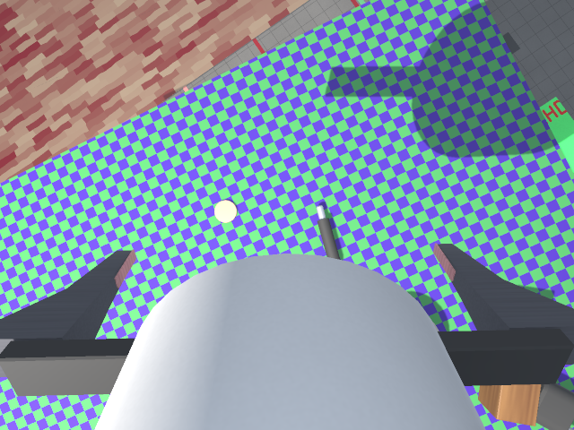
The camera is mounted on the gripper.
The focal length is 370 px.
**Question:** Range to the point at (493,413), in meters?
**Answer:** Its depth is about 0.258 m.

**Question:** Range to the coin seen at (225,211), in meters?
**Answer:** Its depth is about 0.300 m.

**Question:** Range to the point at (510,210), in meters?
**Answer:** Its depth is about 0.286 m.

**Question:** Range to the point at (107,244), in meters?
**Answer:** Its depth is about 0.308 m.

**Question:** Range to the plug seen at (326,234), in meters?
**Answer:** Its depth is about 0.286 m.

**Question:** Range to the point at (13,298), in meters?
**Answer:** Its depth is about 0.313 m.

